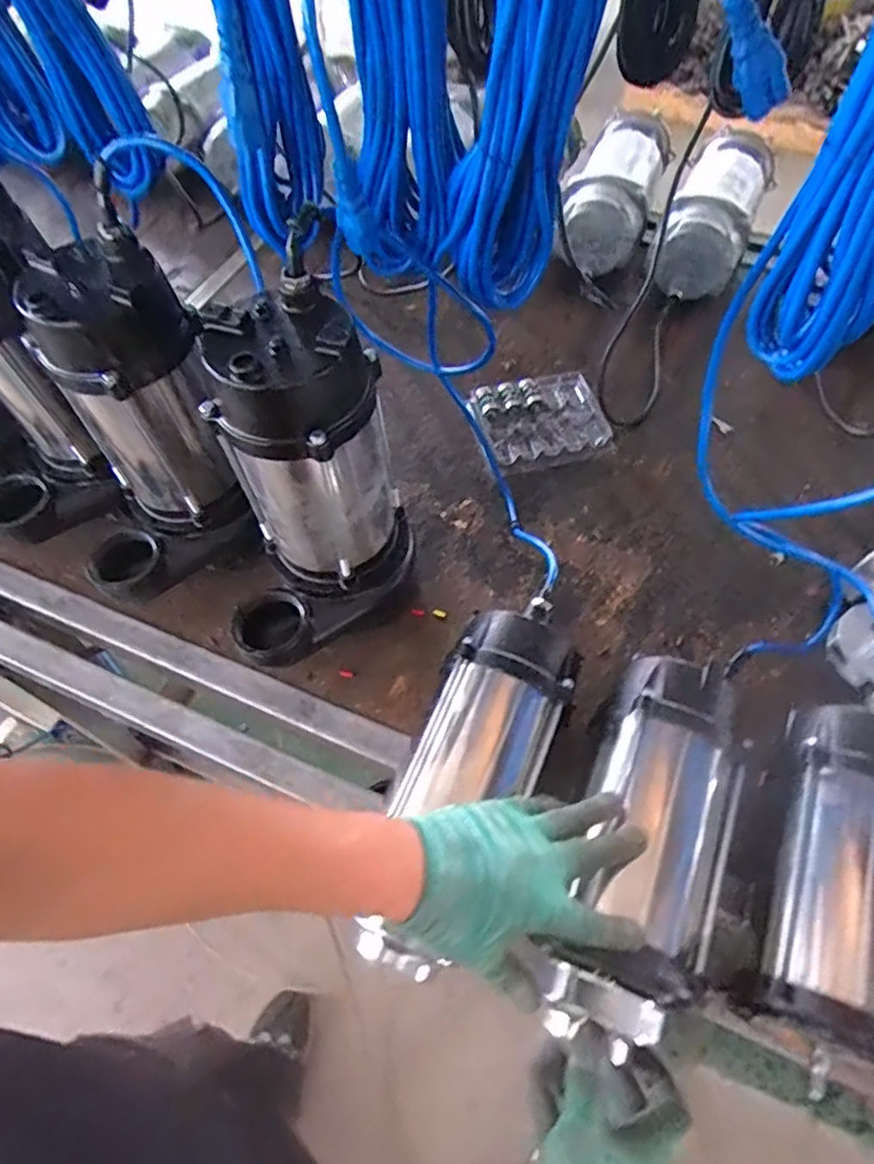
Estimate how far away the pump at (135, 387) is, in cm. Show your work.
Edge pixels: (75, 245), (182, 581)
Actual span ≈ 33.1 cm
Span in the image = √((182 − 75)² + (581 − 245)²) = 353 px
Focal length ≈ 650 px
Depth = focal length × actual span / span in the image = 650 × 33.1 / 353 = 60.9 cm
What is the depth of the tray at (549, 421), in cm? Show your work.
Edge pixels: (484, 432), (600, 406)
Actual span ≈ 15.7 cm
Span in the image = √((600 − 484)² + (432 − 406)²) = 119 px
Depth = focal length × actual span / span in the image = 650 × 15.7 / 119 = 85.8 cm
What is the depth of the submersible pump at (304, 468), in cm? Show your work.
Edge pixels: (282, 278), (327, 644)
Actual span ≈ 32.3 cm
Span in the image = √((327 − 282)² + (644 − 278)²) = 369 px
Depth = focal length × actual span / span in the image = 650 × 32.3 / 369 = 56.9 cm
